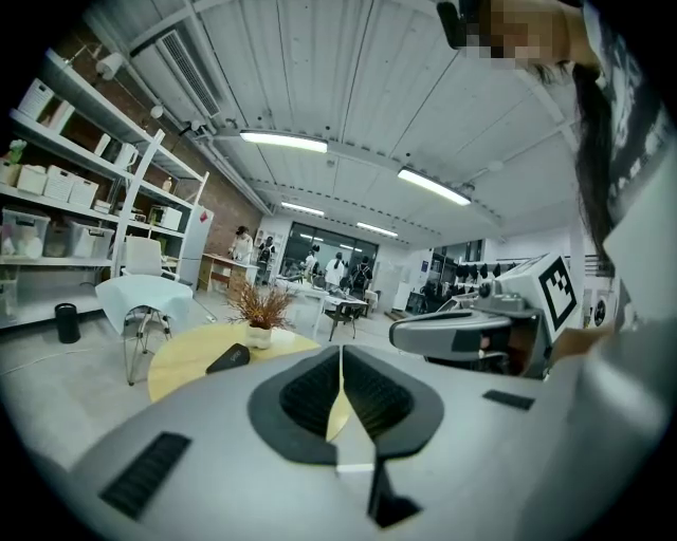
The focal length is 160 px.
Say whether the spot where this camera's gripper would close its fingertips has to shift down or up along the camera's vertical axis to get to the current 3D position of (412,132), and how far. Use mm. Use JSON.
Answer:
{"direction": "up", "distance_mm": 1672}

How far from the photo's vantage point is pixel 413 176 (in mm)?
1784

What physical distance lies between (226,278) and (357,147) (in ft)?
10.897

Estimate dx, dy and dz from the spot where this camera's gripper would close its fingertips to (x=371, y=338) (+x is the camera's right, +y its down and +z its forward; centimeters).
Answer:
(59.0, 127.7, 270.5)

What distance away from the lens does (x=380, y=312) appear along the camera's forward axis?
4601 millimetres

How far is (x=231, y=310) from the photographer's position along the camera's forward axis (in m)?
2.326

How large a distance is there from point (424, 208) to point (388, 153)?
1.701 meters

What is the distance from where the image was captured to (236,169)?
3.092 metres

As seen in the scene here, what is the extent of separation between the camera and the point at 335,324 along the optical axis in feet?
8.402

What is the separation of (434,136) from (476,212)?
1.616 meters

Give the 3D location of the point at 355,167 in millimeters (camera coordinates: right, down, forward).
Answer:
(278, -1745, 2485)

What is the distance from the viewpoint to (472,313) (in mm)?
147

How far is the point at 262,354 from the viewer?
465mm

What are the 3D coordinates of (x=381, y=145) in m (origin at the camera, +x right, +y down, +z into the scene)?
(0.564, -1.678, 1.822)

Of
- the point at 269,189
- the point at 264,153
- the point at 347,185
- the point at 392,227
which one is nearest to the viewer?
the point at 264,153

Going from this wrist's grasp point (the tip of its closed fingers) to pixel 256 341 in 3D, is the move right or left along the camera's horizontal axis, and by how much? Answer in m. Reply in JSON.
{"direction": "left", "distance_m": 0.291}

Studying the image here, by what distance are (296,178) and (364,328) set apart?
3.653 metres

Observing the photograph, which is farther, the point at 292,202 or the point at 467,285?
the point at 292,202

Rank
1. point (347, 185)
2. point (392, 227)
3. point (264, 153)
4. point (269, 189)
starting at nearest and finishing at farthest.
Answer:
point (264, 153) < point (347, 185) < point (269, 189) < point (392, 227)

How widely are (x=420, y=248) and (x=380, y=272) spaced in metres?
1.468

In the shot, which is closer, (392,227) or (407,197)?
(407,197)

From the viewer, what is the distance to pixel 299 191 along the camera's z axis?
12.288 feet

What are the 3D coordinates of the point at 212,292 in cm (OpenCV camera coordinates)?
(-262.2, 49.8, 274.3)

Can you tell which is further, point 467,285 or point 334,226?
point 334,226

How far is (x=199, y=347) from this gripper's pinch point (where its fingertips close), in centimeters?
53.9

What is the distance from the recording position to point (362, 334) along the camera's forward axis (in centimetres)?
293.6

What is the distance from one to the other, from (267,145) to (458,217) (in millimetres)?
4054
